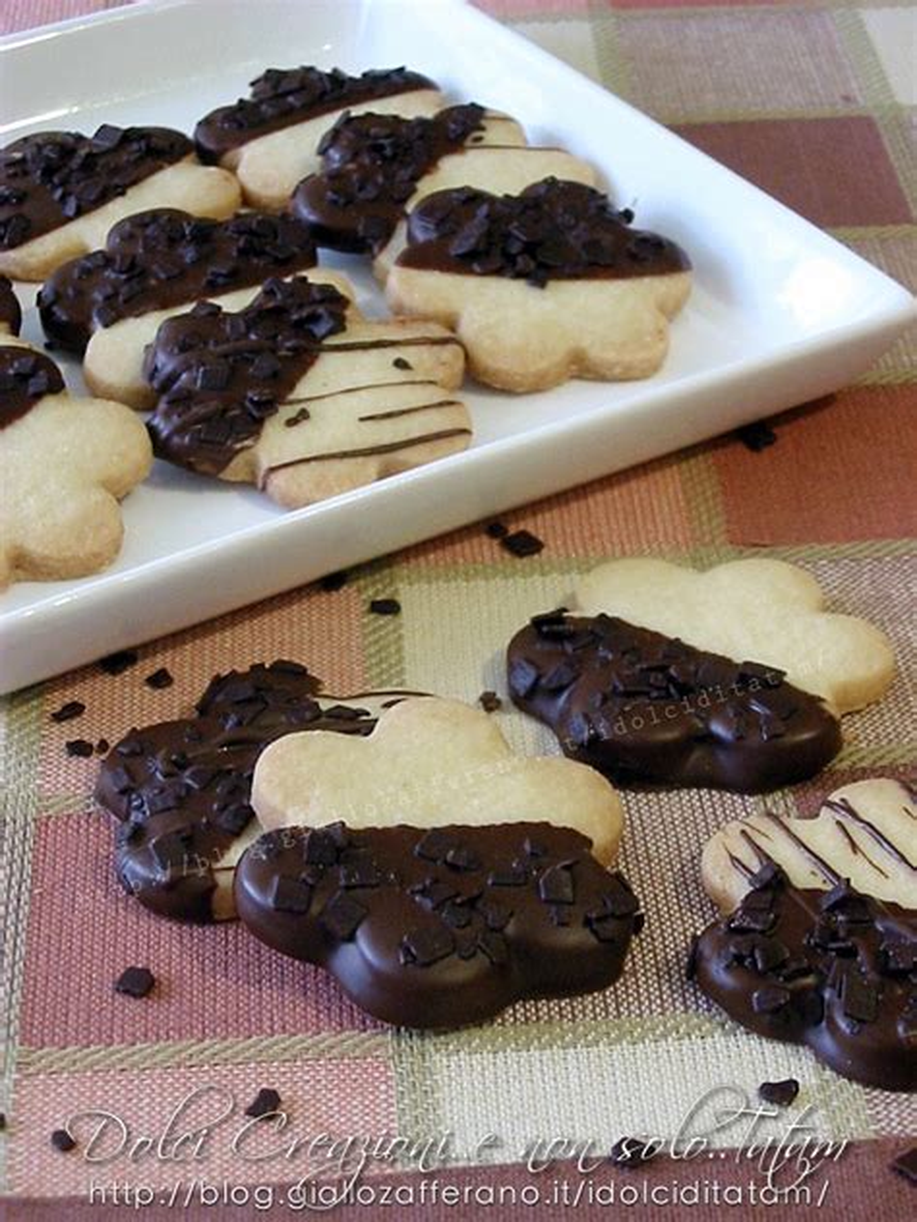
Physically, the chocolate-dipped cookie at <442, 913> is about 6.3 cm in length.
